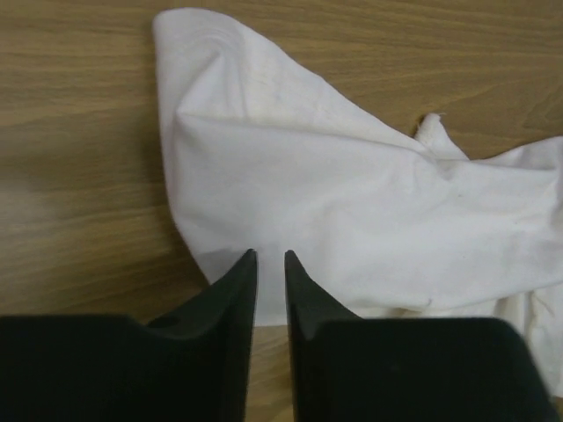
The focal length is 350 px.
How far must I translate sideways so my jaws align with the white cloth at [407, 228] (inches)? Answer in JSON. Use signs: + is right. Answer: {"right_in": 3.0}
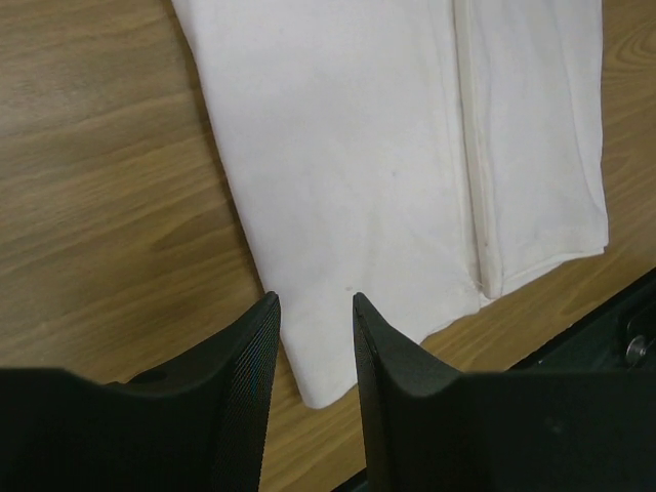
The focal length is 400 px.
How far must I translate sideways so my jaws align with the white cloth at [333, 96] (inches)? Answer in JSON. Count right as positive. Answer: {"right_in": 0.3}
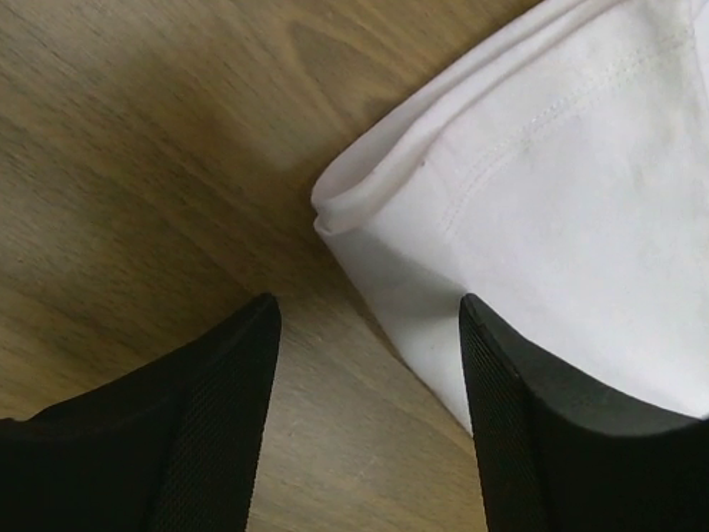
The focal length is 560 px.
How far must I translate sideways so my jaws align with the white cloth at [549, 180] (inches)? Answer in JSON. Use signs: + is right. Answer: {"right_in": 2.2}
